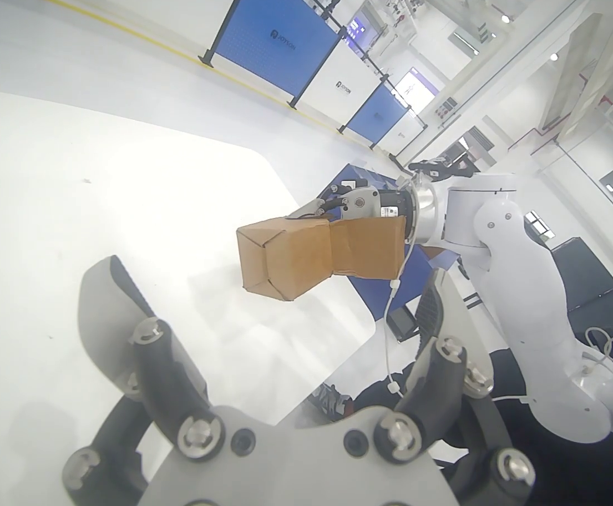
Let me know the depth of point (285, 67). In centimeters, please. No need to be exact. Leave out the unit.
340
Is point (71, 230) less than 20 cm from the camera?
no
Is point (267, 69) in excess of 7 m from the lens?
no
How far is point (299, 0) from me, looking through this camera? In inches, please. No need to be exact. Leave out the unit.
111
